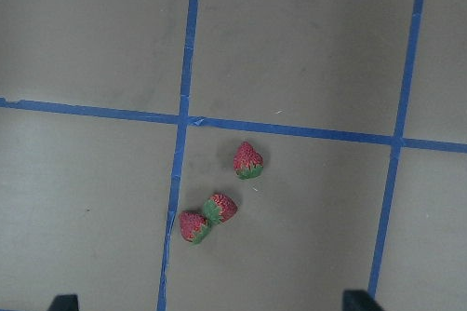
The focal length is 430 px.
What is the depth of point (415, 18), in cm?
45.5
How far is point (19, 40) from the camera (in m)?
0.45
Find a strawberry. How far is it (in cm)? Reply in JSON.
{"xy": [246, 159], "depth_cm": 44.5}
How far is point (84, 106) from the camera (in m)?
0.46
